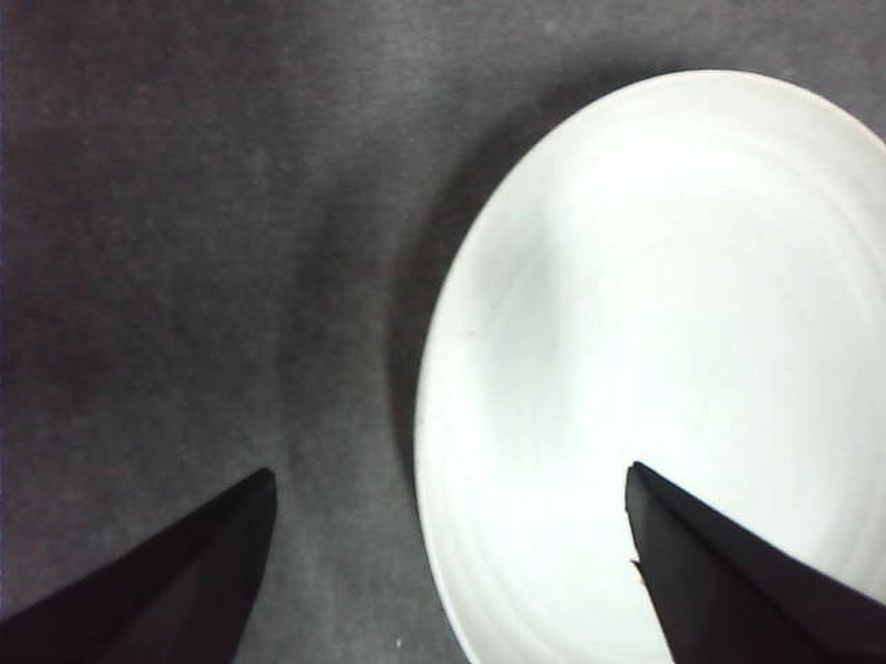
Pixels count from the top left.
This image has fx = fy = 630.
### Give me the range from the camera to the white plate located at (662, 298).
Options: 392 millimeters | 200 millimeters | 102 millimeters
200 millimeters

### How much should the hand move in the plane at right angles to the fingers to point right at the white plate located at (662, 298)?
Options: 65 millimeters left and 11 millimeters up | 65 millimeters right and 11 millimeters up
65 millimeters right and 11 millimeters up

